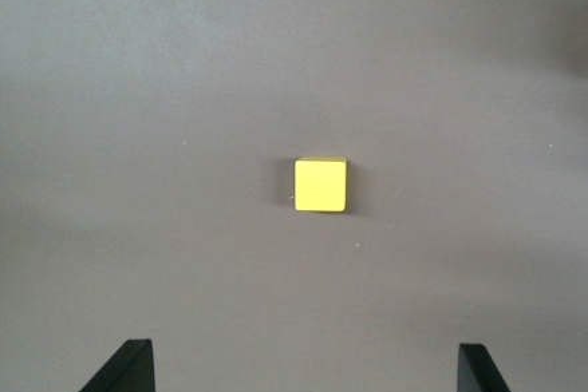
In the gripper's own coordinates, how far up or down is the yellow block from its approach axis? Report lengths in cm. 0.8 centimeters up
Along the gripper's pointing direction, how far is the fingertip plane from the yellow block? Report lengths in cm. around 37.8 centimeters
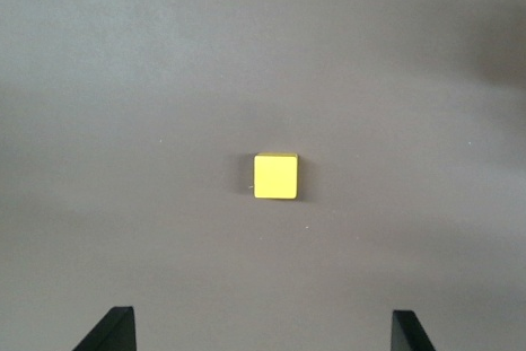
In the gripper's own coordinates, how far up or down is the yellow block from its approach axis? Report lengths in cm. 0.8 centimeters up
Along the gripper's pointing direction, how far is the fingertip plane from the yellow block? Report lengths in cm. around 37.8 centimeters
